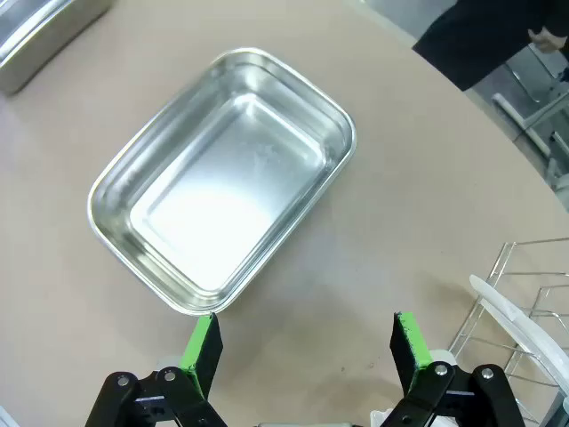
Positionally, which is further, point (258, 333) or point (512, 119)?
point (512, 119)

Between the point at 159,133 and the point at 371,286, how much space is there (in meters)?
0.213

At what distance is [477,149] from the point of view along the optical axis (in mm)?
304

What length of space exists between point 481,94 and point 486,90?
66 millimetres

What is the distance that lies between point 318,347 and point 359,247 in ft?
0.298

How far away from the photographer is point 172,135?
0.813 feet

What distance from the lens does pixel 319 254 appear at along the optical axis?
264 mm

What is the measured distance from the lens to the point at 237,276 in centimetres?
24.8

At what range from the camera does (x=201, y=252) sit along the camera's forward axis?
253mm

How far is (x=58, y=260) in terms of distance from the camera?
23.8cm

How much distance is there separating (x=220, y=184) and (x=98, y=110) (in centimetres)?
14.9

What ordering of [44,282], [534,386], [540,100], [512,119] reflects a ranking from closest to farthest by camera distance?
[44,282]
[534,386]
[512,119]
[540,100]

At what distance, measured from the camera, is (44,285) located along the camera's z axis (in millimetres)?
232

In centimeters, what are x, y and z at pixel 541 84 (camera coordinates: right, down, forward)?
(171.3, -91.0, 149.7)

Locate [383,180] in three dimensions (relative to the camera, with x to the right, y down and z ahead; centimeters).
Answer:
(9.1, -3.7, 28.3)

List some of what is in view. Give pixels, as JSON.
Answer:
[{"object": "wire rack", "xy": [524, 294]}]

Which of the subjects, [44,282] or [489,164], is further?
[489,164]

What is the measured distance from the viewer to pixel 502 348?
0.267m
